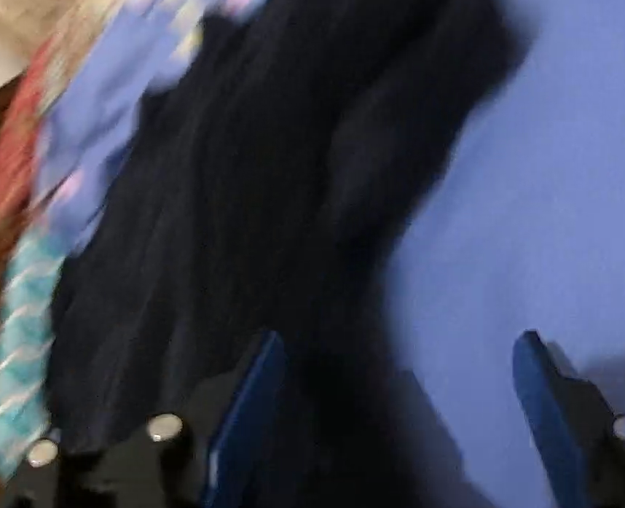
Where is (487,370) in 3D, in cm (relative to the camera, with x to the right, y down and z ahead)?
(5.5, 3.8, 13.3)

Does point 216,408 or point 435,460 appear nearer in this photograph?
point 216,408

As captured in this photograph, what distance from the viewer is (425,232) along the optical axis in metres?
0.171

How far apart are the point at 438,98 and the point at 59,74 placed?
0.887 m

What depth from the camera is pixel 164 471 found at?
0.069 metres

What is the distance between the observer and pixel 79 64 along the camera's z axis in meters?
0.705

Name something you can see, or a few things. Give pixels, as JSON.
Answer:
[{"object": "sweater", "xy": [273, 179]}]

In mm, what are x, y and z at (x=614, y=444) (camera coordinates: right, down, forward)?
(50, 35, 59)

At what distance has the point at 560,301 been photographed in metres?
0.119

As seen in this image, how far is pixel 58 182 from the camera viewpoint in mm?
854

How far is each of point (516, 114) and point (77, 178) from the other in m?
0.845

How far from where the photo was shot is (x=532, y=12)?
0.158m

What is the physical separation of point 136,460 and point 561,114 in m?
0.161

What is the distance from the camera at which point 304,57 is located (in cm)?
18.3

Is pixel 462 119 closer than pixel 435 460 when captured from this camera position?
No

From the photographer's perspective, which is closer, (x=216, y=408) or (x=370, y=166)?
(x=216, y=408)

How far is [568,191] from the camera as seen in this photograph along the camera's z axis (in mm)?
126

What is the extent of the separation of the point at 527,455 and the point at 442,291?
2.62 inches
